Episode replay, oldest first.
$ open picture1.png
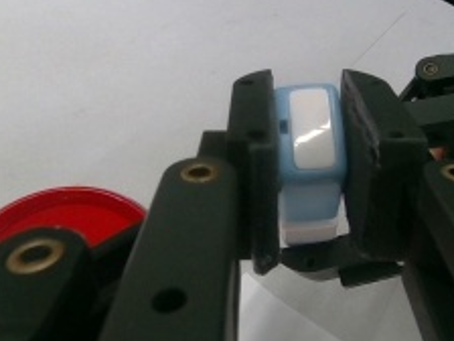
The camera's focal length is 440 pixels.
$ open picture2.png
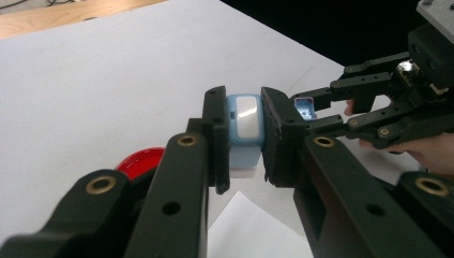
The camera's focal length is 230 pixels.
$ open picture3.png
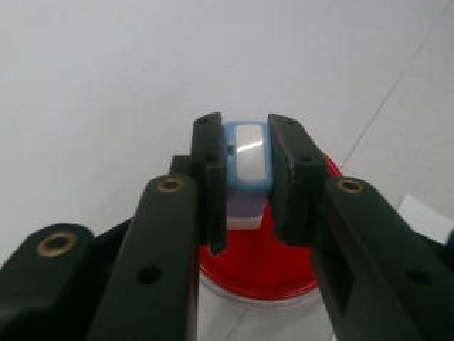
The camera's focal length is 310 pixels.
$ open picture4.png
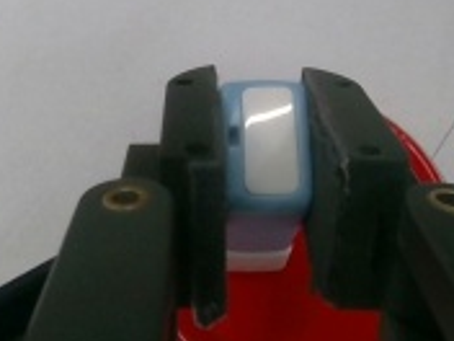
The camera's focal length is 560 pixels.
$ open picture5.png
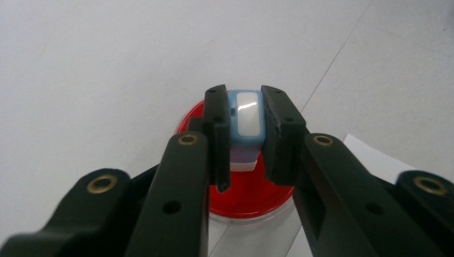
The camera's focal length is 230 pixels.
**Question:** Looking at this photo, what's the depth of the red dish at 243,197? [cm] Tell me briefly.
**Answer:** From where the picture was taken, the red dish at 243,197 is about 12.3 centimeters away.

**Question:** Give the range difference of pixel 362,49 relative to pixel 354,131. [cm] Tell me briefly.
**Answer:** In this image, pixel 362,49 is behind pixel 354,131 by roughly 2.5 centimeters.

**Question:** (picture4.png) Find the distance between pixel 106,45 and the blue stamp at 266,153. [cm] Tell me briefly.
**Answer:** Measured in 3D, the distance from pixel 106,45 to the blue stamp at 266,153 is 9.3 centimeters.

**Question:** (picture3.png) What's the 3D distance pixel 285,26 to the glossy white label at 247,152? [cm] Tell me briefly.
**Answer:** From pixel 285,26 to the glossy white label at 247,152 it is 13.3 centimeters.

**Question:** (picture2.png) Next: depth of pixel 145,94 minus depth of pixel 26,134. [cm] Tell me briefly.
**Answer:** The camera's distance to pixel 145,94 is greater than its distance to pixel 26,134 by 6.4 centimeters.

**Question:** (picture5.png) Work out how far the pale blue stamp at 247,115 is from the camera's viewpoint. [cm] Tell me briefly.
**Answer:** Looking through the camera, the pale blue stamp at 247,115 is about 10.2 centimeters away.

